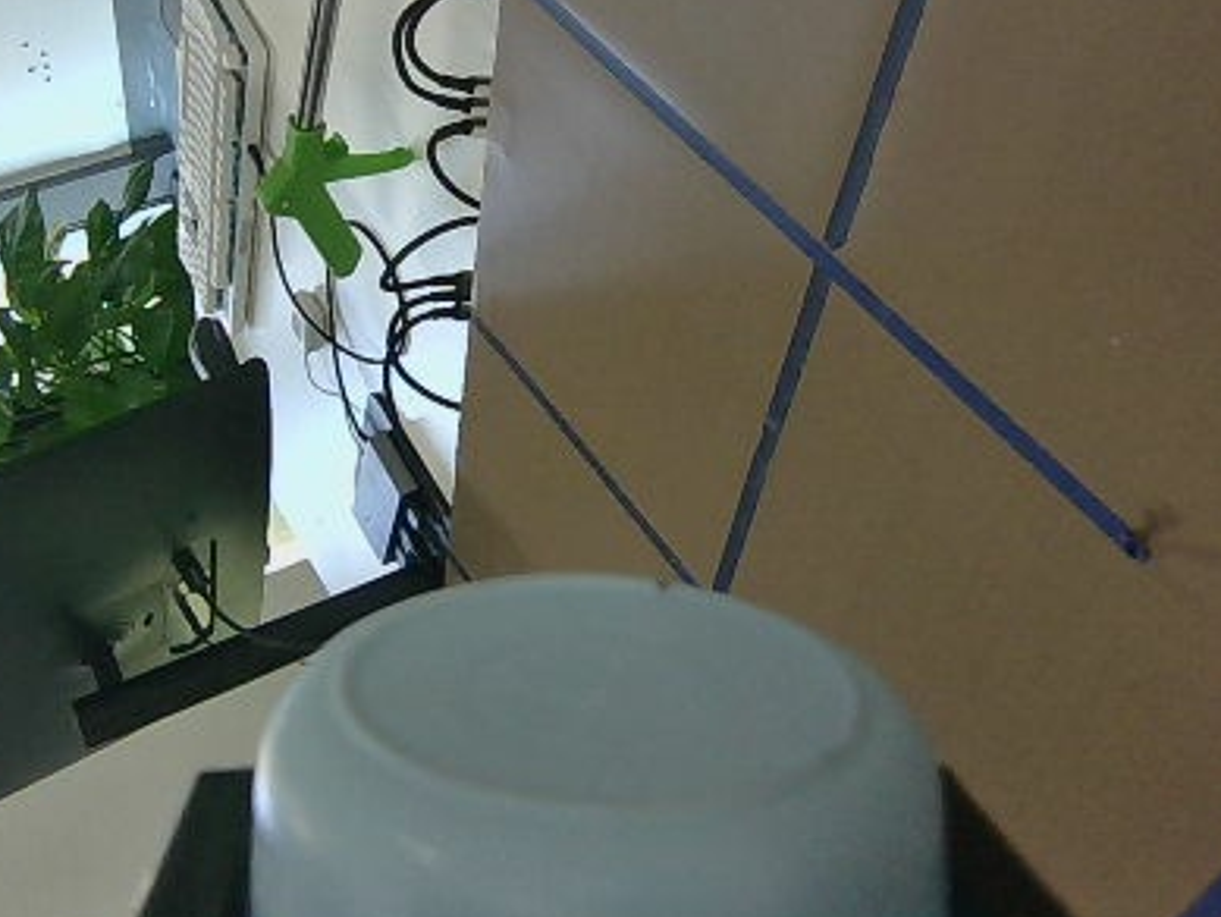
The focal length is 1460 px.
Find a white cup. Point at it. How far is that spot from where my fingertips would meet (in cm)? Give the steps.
Where the fingertips would meet: pixel (568, 833), depth ≈ 16.0 cm
White cup: pixel (591, 818), depth ≈ 10.2 cm
Ahead = object depth - fingertip depth = 10.2 - 16.0 = -5.8 cm
Right of the fingertips ≈ -0.3 cm
Down from the fingertips ≈ -2.2 cm
Straight-line distance = √(ahead² + right² + down²) = √((-5.8)² + (-0.3)² + (-2.2)²) = 6.2 cm
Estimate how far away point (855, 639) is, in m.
0.638
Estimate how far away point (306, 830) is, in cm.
11.0
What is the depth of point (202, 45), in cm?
130.4
